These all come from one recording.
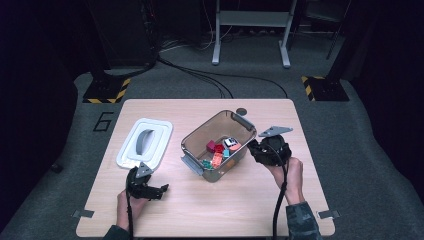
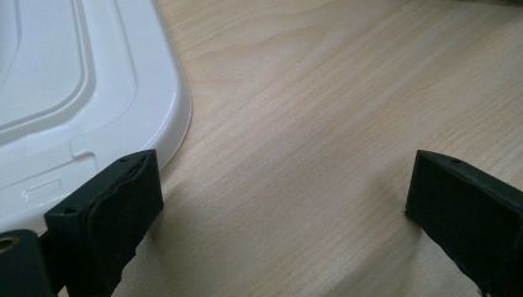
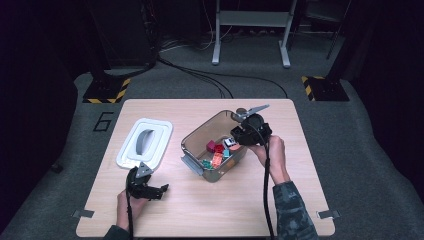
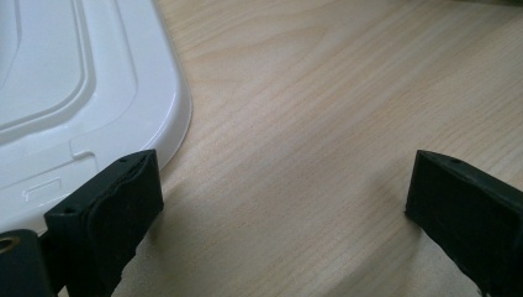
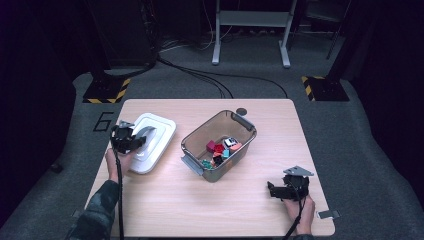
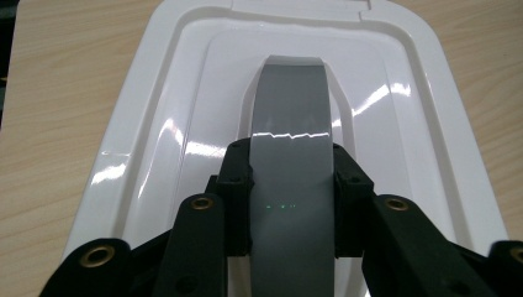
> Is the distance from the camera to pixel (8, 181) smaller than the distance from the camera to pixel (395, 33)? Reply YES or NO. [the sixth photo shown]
YES
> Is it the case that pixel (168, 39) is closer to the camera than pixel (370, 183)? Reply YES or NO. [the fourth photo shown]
NO
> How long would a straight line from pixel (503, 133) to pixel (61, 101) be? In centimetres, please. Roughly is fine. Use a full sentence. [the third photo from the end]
Taking depth into account, pixel (503, 133) and pixel (61, 101) are 19 centimeters apart.
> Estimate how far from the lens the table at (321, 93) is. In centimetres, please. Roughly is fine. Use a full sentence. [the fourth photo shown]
The range from the camera to the table at (321, 93) is 12 centimeters.
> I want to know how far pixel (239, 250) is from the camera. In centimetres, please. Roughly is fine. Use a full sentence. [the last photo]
Pixel (239, 250) has a depth from the camera of 8 centimeters.
